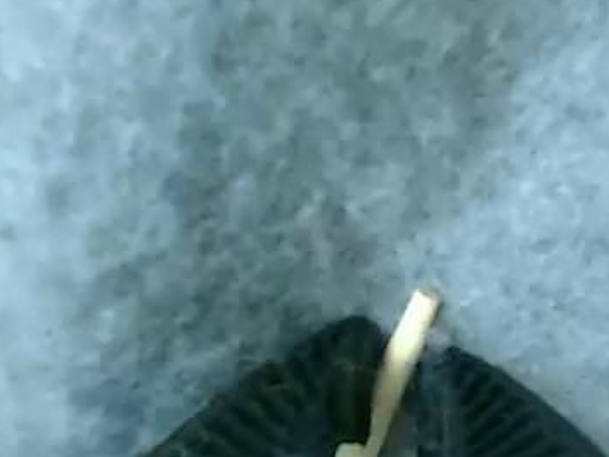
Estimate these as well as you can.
### Give the depth of the chopstick near <407, 331> relative to the camera. Use cm. Roughly is fine.
Looks like 11 cm.

### Give the depth of pixel <279, 400> relative to the camera. Use cm. Roughly is fine.
Looks like 10 cm.

### Give the depth of pixel <185, 303> relative to the camera. Use cm. Roughly is fine.
Looks like 12 cm.

### Give the depth of pixel <450, 241> relative to the camera. Use cm. Roughly is fine.
Looks like 11 cm.

